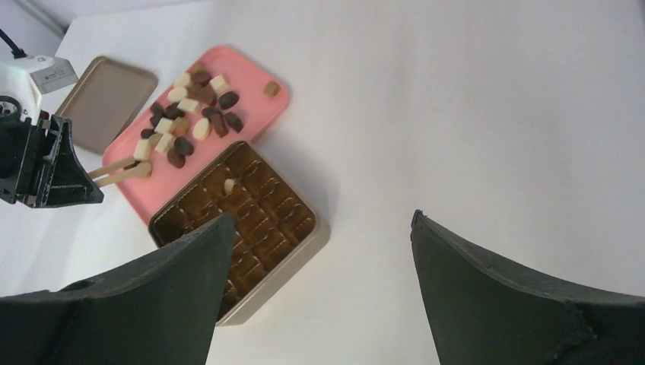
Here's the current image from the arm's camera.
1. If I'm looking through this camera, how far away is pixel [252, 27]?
The camera is 61.5 cm from pixel [252, 27].
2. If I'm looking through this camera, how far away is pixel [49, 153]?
The camera is 34.2 cm from pixel [49, 153].
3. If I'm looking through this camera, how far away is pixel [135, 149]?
The camera is 55.1 cm from pixel [135, 149].
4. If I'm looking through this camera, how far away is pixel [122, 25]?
The camera is 72.0 cm from pixel [122, 25].
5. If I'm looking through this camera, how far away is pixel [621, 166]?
The camera is 37.9 cm from pixel [621, 166].
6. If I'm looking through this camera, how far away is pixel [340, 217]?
The camera is 43.9 cm from pixel [340, 217].
